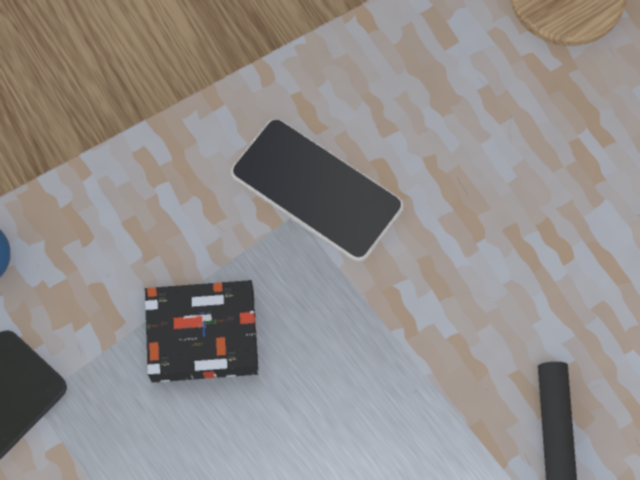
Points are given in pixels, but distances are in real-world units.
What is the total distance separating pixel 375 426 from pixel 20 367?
29.8 centimetres

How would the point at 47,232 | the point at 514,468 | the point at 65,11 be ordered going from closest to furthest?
the point at 514,468, the point at 47,232, the point at 65,11

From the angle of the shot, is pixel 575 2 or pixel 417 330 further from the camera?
pixel 575 2

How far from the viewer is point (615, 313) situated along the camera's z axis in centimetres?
121.7

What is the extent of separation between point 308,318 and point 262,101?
207mm

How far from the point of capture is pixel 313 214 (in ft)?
4.078

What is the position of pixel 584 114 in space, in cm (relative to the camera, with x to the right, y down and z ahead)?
(23.4, -11.1, 128.1)

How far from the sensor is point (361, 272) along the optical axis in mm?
1233

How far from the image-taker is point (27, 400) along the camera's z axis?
118.9cm

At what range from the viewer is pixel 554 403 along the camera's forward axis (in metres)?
1.165

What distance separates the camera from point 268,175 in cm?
125.6

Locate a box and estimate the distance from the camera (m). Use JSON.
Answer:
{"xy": [201, 331], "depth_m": 1.187}

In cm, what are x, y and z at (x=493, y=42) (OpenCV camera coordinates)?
(15.7, -17.8, 130.7)

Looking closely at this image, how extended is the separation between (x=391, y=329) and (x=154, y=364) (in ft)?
0.656

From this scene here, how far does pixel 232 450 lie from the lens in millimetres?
1181

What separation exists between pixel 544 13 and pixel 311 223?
288mm

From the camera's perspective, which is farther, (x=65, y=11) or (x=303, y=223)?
(x=65, y=11)

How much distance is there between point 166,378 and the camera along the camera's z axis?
1.192 m
